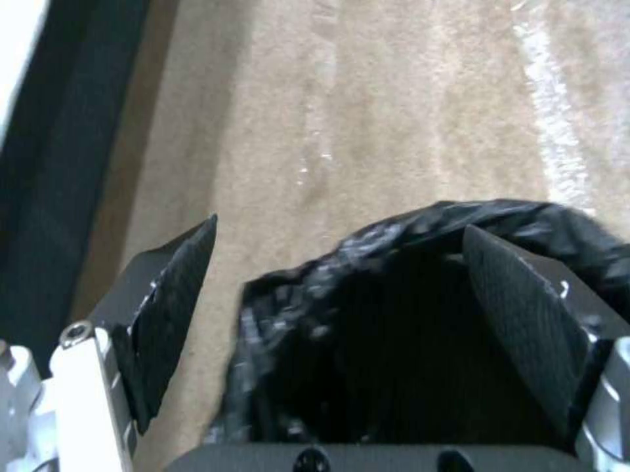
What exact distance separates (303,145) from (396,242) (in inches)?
13.74

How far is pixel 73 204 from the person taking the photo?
0.275 metres

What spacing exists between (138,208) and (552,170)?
0.628 m

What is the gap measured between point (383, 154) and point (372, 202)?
0.063 metres

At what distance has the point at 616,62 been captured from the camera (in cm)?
48.4

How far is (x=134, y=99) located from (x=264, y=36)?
253mm

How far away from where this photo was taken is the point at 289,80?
0.554 metres

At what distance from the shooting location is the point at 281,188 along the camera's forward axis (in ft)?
1.627

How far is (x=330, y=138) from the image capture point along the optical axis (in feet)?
1.675

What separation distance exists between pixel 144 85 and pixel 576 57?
0.730 metres

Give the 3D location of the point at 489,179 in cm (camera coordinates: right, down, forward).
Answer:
(25.4, -5.9, 45.9)

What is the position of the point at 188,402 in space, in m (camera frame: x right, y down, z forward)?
(-0.165, 0.168, 0.424)

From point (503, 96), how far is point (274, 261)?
400 mm

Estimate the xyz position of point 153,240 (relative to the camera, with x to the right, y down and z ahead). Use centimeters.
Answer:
(-24.9, 0.8, 50.2)

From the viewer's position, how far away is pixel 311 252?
46.1 centimetres

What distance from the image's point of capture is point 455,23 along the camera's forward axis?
1.782ft

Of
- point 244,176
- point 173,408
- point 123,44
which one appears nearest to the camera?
point 123,44

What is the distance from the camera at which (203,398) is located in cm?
42.3

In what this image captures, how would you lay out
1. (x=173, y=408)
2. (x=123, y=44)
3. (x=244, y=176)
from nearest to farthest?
(x=123, y=44) → (x=173, y=408) → (x=244, y=176)

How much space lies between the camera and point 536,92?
48.7cm

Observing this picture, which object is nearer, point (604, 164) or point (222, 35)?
point (604, 164)

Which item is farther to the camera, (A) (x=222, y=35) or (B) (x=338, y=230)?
(A) (x=222, y=35)

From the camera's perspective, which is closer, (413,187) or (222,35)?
(413,187)
